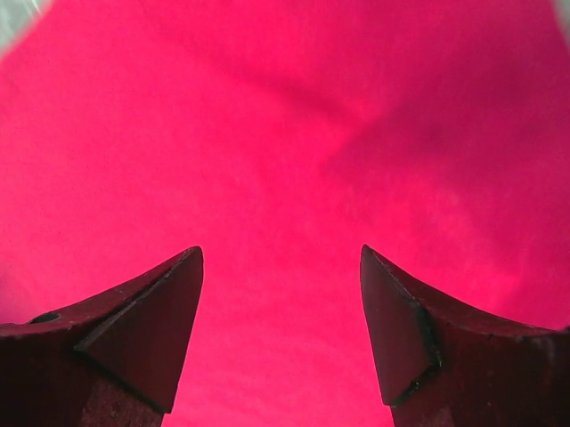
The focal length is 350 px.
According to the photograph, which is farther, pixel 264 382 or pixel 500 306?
pixel 264 382

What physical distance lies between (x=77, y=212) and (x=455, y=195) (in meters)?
0.27

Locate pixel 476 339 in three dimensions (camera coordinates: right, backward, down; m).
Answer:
(0.029, -0.054, 0.020)

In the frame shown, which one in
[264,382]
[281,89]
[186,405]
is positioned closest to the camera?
[281,89]

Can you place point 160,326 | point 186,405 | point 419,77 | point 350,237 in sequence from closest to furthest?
1. point 160,326
2. point 419,77
3. point 350,237
4. point 186,405

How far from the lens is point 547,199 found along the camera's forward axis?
0.583 ft

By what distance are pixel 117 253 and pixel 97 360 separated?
0.740 ft

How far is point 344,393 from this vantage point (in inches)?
10.25

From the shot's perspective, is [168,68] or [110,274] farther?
[110,274]

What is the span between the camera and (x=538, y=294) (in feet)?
0.64

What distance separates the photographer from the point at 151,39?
20.5 centimetres

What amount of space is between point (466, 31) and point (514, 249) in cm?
11.7

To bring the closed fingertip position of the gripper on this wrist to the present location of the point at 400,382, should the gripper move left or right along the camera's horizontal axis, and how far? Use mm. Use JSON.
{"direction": "right", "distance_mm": 34}

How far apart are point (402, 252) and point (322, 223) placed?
50 mm

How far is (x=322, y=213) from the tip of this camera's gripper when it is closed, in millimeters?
72

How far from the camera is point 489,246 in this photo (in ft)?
0.64

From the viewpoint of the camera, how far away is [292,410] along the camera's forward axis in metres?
0.28

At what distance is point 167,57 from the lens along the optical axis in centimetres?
20.6

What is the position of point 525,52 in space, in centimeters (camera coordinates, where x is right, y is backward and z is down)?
(10.7, -15.8, -7.3)

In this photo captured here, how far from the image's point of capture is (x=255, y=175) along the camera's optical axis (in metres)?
0.22

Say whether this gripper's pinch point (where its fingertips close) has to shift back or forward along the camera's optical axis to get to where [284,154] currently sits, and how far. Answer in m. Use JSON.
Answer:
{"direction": "forward", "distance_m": 0.059}

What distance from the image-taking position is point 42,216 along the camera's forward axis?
0.927 ft

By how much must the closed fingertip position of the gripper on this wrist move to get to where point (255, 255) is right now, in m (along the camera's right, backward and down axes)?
(-0.020, -0.090, 0.012)

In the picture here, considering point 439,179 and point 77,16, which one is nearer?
point 439,179

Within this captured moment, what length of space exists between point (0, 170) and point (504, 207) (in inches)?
14.16

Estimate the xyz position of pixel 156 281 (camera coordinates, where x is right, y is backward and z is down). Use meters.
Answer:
(-0.040, -0.103, 0.021)

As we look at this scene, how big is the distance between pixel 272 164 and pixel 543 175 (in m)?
0.14
